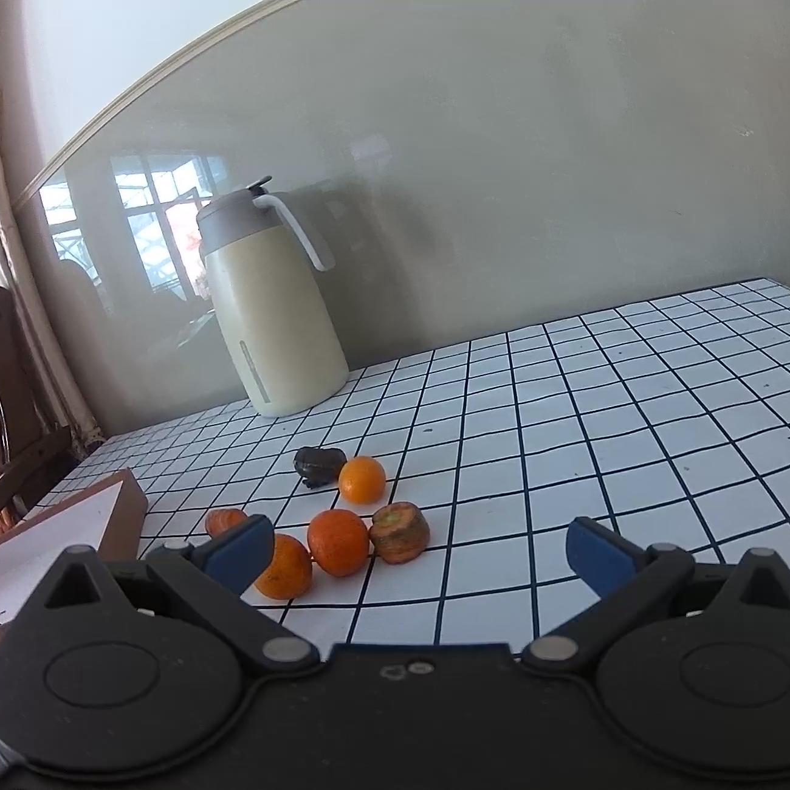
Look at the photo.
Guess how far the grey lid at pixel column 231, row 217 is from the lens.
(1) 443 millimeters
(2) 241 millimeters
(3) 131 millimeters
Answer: 1
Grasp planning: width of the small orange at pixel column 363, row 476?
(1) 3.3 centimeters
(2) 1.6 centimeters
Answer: 1
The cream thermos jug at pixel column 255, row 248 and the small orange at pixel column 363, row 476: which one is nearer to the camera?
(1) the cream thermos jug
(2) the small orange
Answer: 2
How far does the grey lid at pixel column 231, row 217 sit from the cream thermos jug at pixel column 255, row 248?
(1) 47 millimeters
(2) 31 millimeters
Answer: 1
